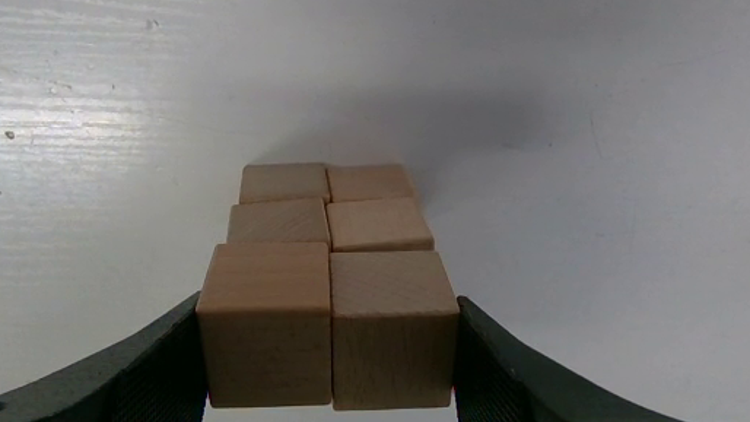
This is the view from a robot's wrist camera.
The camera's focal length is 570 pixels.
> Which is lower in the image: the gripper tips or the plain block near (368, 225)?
the gripper tips
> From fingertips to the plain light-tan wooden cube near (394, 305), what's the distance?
2 cm
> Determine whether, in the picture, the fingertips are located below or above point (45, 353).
above
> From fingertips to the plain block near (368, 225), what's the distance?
3 cm
